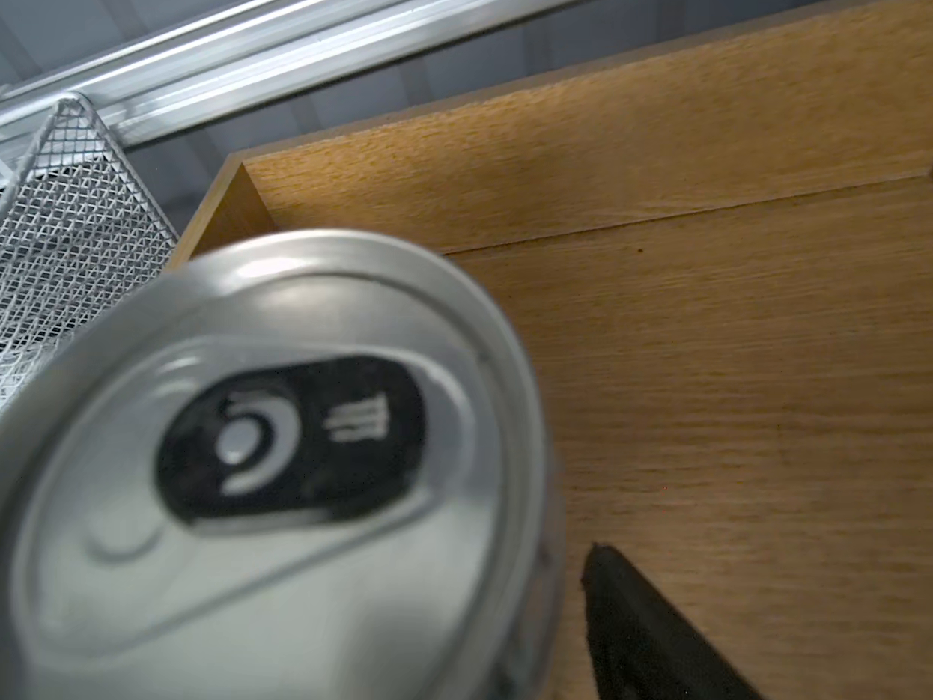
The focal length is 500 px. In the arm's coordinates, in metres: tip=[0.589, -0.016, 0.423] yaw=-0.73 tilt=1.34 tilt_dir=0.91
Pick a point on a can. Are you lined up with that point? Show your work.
Can: at (145, 576)
Spot straight below the gripper: (470, 689)
Offset right in the image ≈ -0.036 m
Offset up in the image ≈ -0.005 m, after correcting for the viewing angle (in raw pixels, the point is above the landing spot)
Image right, in the arm's axes = (cos(yaw), sin(yaw)) = (cos(-0.73), sin(-0.73)) = (0.745, -0.667)
Image up, in the arm's axes = (-sin(yaw), cos(yaw)) = (0.667, 0.745)
Move = offset right * image right + offset up * image up = -0.036 * (0.745, -0.667) + (-0.005) * (0.667, 0.745) = (-0.030, 0.020) m
New position = tip + move = (0.589, -0.016) + (-0.030, 0.020) = (0.559, 0.004) m
Distance to move = sqrt((-0.030)^2 + 0.020^2) = 0.036 m
Lined up (within 0.02 m)? 0.036 >= 0.02, so no
